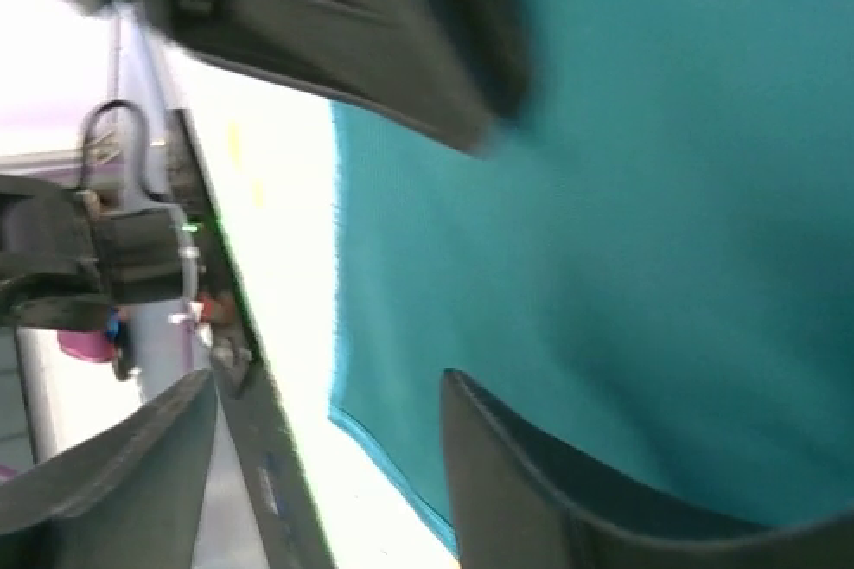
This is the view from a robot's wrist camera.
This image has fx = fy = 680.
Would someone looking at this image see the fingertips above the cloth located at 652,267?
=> No.
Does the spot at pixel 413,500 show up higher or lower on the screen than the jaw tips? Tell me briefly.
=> The spot at pixel 413,500 is lower in the picture.
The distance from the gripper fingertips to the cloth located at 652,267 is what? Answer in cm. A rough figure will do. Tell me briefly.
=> My estimate: 7cm.
